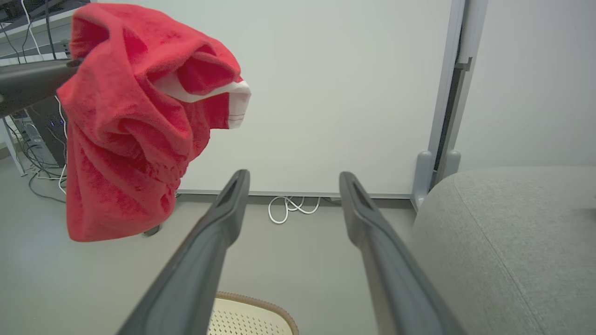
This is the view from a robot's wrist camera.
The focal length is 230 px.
Of the pair the surface at (x=82, y=278) and the surface at (x=486, y=202), the one farther out is the surface at (x=82, y=278).
The surface at (x=267, y=121) appears at a camera distance of 0.740m.
Checking the surface at (x=336, y=152) against the surface at (x=144, y=137), the farther from the camera turns out to be the surface at (x=336, y=152).
